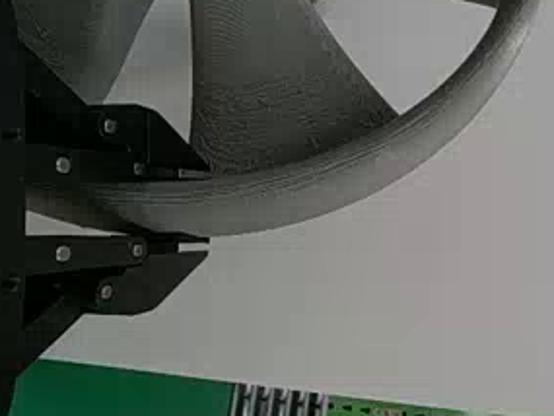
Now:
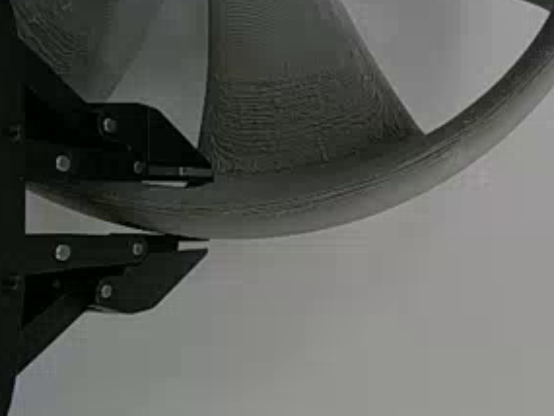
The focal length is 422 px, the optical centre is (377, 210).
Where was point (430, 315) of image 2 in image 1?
[355, 277]
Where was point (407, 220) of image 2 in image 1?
[344, 216]
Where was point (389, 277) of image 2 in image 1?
[330, 251]
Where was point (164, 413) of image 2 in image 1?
[177, 330]
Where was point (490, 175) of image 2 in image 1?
[400, 191]
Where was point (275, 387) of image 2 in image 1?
[251, 318]
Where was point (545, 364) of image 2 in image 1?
[426, 312]
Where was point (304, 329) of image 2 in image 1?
[273, 282]
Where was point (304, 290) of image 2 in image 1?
[275, 257]
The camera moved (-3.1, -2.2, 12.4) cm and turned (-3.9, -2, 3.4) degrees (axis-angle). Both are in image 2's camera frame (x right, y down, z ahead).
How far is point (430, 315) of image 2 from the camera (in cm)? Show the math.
Same point in image 1: (355, 277)
Lens distortion: small
With the camera's turn undone = (355, 277) rotated by (3.9, 2, -3.4) degrees = (373, 249)
Parallax in y = 249 - 315 = -66 px
Pixels from centre = 249 - 210 = 39 px
Depth = (focal length * move down - pixels from centre * move ahead) / parallax = (422 * (-2.2) - 39 * 12.4) / (-66) = (-928.4 - 483.6) / (-66) = -1412 / (-66) = 21.4 cm
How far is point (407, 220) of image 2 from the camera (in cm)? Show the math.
Same point in image 1: (344, 216)
Lens distortion: small
With the camera's turn undone = (344, 216) rotated by (3.9, 2, -3.4) degrees = (358, 189)
Parallax in x = 358 - 407 = -49 px
Pixels from centre = 358 - 377 = -19 px
Depth = (focal length * move right - pixels from centre * move ahead) / parallax = (422 * (-3.1) - (-19) * 12.4) / (-49) = (-1308.2 - (-235.6)) / (-49) = -1072.6 / (-49) = 21.9 cm
